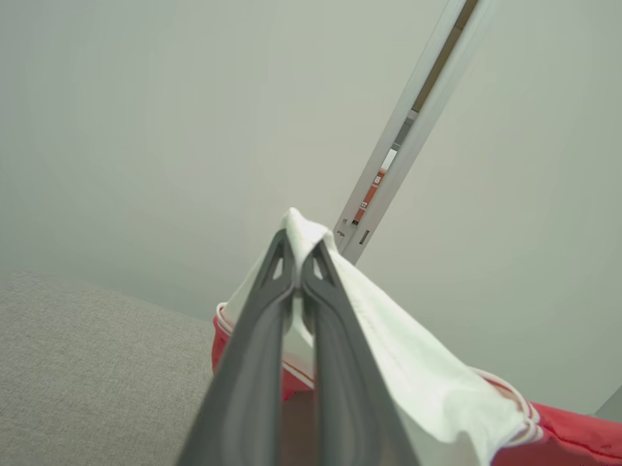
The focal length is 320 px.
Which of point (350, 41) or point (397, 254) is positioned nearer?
point (350, 41)

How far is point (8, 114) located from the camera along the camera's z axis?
22.00 inches

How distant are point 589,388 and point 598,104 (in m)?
0.786

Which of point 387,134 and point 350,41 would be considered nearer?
point 350,41

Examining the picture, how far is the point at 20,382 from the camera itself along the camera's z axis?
234mm

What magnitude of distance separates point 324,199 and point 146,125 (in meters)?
0.389

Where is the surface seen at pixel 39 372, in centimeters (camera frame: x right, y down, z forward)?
(-23.1, 12.0, 24.9)

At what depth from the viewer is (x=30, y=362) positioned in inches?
9.96

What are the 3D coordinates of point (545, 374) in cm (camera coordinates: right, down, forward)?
(63.7, 38.6, 89.5)

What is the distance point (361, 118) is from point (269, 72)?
0.197 m

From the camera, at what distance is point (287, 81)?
0.588 meters

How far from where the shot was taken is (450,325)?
810mm

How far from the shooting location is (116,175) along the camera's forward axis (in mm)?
621

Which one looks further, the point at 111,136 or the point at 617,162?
the point at 617,162

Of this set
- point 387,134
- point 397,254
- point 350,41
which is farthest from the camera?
point 397,254

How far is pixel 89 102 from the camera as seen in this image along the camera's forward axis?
1.862 feet

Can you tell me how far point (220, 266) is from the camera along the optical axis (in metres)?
0.713

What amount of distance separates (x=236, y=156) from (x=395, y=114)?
12.86 inches

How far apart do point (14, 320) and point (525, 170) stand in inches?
34.12

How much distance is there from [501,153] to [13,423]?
0.817 meters

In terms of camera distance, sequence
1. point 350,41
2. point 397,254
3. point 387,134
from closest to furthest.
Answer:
point 350,41 → point 387,134 → point 397,254

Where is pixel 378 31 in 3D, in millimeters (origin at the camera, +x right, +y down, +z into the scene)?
(125, -372, 575)

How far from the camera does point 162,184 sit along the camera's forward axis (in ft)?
2.087
